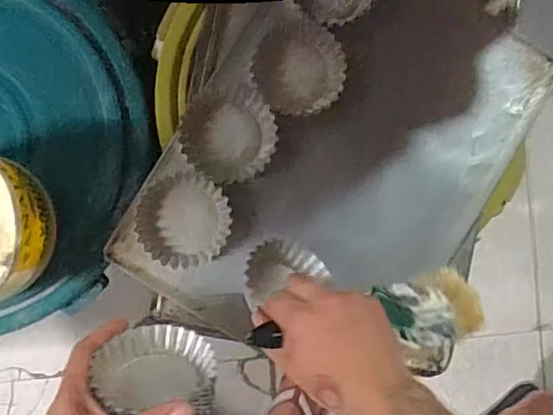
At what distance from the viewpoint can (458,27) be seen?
23.70 inches

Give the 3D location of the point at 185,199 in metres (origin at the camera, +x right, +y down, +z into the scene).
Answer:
(-0.096, -0.009, 0.581)

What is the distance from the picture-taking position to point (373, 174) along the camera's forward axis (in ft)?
2.015

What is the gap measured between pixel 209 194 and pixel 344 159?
154 mm

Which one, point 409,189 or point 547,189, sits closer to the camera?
point 409,189

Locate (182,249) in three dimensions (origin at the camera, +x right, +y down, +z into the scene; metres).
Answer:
(-0.102, 0.046, 0.591)

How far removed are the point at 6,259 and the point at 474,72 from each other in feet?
1.682

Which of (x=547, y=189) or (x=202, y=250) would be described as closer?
(x=202, y=250)

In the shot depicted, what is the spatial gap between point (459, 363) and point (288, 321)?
0.915 m

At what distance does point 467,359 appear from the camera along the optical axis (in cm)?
121.7

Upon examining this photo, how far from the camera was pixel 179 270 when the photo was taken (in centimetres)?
58.8

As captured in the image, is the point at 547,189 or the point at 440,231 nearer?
the point at 440,231

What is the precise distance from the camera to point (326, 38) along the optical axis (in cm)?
58.1

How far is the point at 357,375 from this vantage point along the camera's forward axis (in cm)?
40.3

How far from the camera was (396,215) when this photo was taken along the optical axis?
61.4 cm

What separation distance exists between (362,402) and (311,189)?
26.9 centimetres

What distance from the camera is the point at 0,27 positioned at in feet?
1.989

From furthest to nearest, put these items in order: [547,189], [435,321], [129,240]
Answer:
[547,189] > [129,240] > [435,321]

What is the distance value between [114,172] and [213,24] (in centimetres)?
20.1

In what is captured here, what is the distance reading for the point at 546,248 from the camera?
1.198 metres

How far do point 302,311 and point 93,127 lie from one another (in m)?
0.351

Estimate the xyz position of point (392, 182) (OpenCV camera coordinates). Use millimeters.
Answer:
(129, -28, 614)

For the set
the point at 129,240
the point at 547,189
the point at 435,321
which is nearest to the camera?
the point at 435,321
